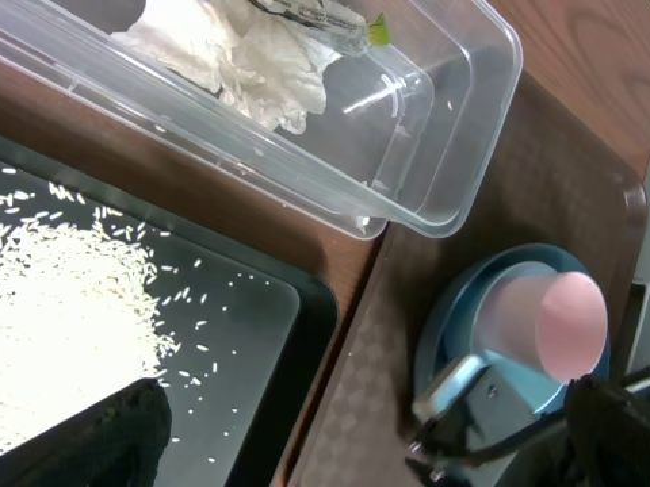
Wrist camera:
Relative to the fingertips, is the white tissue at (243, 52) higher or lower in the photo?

Higher.

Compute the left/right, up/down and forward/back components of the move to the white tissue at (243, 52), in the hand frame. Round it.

Left by 3 inches, up by 2 inches and forward by 7 inches.

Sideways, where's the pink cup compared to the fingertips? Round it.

Right by 4 inches.

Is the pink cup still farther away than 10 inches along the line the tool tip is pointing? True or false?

False.

